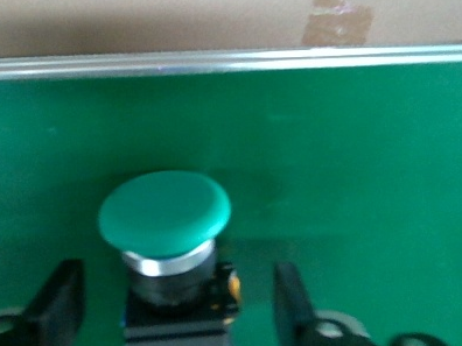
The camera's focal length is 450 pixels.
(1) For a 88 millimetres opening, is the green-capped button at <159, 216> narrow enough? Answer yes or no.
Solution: Yes.
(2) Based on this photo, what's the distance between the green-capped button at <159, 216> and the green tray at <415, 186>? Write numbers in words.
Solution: Ninety-one millimetres.
